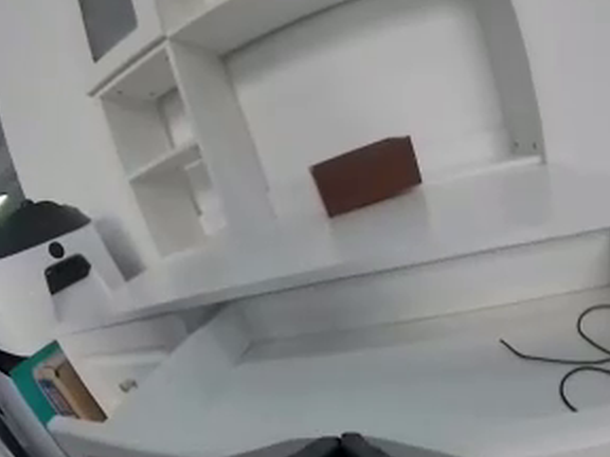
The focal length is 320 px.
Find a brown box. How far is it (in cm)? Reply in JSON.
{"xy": [363, 176], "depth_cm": 57.7}
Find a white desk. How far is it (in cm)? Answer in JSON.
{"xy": [390, 244], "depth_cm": 32.5}
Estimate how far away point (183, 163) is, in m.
0.855
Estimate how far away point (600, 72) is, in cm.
49.4
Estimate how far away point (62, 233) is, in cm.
78.0
